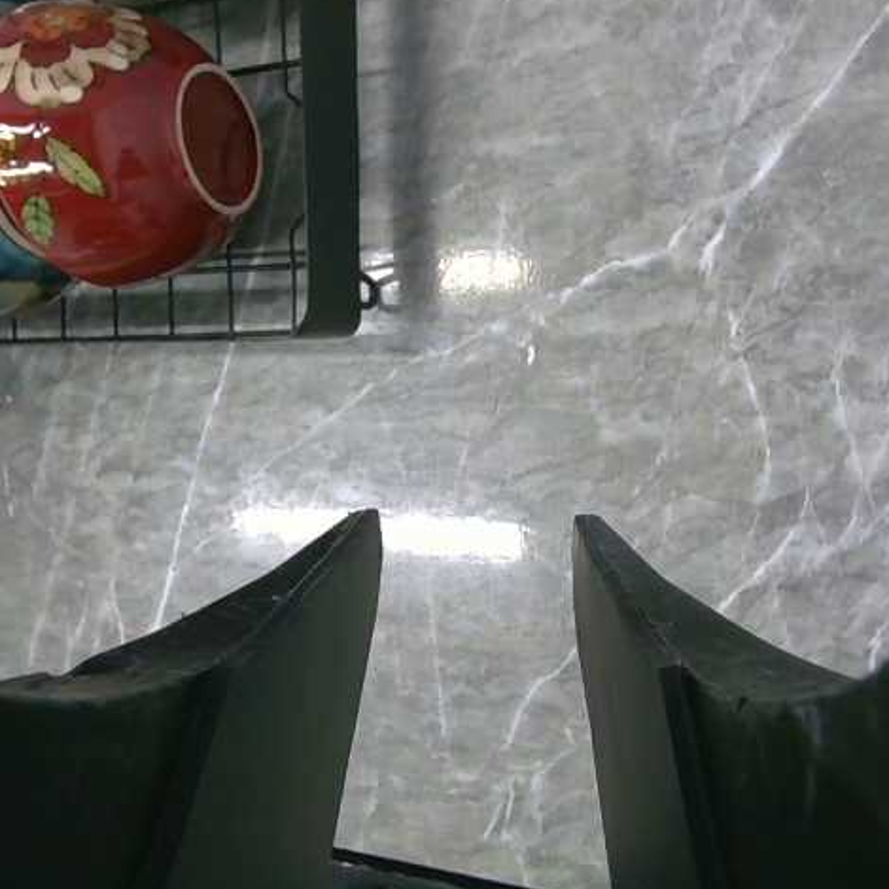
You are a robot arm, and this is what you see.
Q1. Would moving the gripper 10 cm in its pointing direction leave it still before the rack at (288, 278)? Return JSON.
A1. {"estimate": true}

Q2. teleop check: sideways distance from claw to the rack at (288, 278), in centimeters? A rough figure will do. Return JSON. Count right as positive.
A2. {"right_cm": -10}

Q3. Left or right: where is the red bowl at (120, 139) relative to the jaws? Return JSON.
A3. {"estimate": "left"}

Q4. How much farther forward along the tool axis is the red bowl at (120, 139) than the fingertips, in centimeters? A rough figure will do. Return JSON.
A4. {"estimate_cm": 18}

